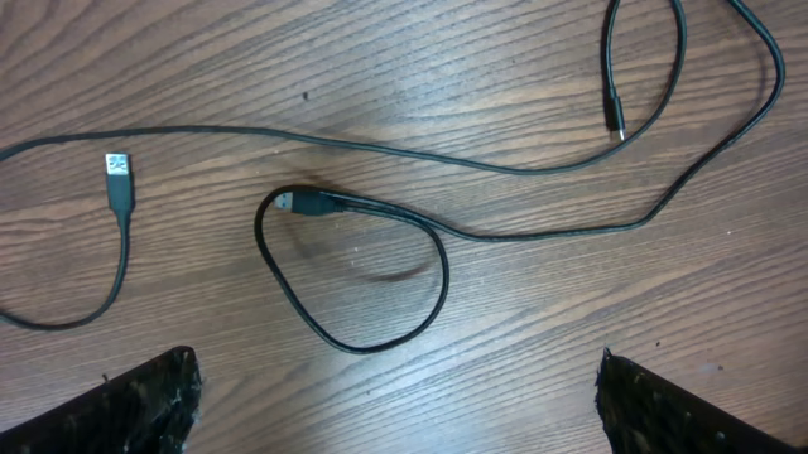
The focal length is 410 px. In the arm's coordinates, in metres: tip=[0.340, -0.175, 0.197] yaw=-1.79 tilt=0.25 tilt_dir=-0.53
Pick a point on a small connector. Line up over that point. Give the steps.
Small connector: pixel (304, 202)
Spot straight below the gripper: (382, 213)
Gap right in the image ≈ -0.053 m
Gap up in the image ≈ 0.009 m
Image right, in the arm's axes = (cos(yaw), sin(yaw)) = (cos(-1.79), sin(-1.79)) = (-0.217, -0.976)
Image up, in the arm's axes = (-sin(yaw), cos(yaw)) = (0.976, -0.217)
Move = gap right × image right + gap up × image up = -0.053 × (-0.217, -0.976) + 0.009 × (0.976, -0.217) = (0.020, 0.050) m
Goal = tip + move = (0.340, -0.175) + (0.020, 0.050) = (0.360, -0.125) m
Length of the move = √(0.020² + 0.050²) = 0.054 m
Lined up before moving (within 0.02 m)? 0.054 ≥ 0.02, so no
